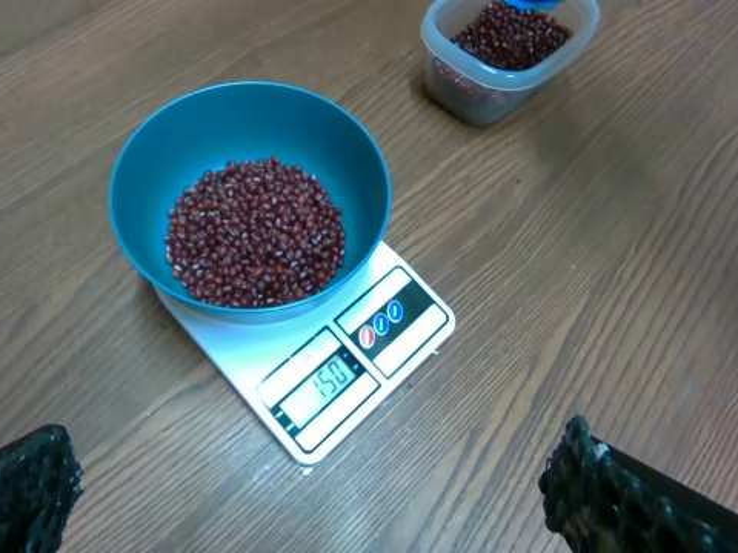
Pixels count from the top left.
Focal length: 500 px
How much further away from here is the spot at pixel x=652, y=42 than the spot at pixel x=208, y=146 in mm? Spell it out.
two hundred twenty-four millimetres
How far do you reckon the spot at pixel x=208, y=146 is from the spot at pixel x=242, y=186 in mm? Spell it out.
thirty-eight millimetres
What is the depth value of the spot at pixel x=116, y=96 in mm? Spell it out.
four hundred forty millimetres
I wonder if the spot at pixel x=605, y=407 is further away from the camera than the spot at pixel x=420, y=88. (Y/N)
N
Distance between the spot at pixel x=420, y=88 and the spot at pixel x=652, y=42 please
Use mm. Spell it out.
two hundred eighty millimetres
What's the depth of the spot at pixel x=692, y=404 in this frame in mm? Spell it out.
three hundred eighty-four millimetres
